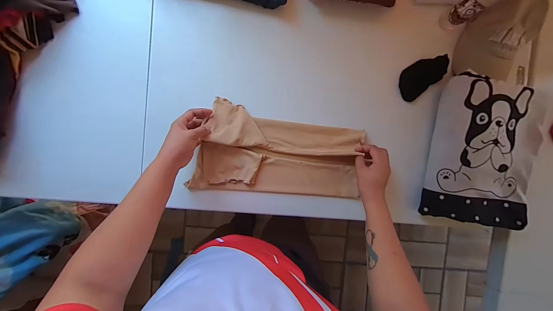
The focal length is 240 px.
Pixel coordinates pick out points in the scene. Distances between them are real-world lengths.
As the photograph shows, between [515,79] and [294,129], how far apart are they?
0.555 metres

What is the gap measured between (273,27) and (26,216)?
0.866 m

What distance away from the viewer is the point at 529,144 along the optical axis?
51.9 centimetres

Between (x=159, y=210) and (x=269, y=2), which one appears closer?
(x=159, y=210)

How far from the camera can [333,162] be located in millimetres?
555

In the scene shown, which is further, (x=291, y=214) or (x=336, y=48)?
(x=291, y=214)

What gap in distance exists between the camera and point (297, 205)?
0.679 m

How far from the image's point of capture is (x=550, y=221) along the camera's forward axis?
89.1cm

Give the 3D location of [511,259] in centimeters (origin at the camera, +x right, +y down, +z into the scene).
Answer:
(100.0, 44.4, 100.7)

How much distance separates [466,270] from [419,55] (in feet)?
4.574

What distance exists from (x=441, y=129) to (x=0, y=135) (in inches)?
37.76

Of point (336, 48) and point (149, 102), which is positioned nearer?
point (149, 102)

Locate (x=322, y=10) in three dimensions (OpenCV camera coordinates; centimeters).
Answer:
(11.1, -34.7, 56.7)

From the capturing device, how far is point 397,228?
1370 millimetres

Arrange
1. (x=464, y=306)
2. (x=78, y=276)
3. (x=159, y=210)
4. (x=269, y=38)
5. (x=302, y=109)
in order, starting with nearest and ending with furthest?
(x=78, y=276)
(x=159, y=210)
(x=269, y=38)
(x=302, y=109)
(x=464, y=306)

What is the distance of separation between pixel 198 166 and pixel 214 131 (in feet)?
0.302

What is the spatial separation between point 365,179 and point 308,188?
0.437 feet

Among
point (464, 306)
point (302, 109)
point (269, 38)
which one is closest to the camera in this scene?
point (269, 38)

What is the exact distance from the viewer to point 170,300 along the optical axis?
0.263 meters

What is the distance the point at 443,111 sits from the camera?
0.539 meters

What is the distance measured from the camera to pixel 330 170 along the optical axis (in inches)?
21.98

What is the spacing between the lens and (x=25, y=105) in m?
0.514

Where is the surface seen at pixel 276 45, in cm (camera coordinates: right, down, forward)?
(0.0, -28.7, 61.8)
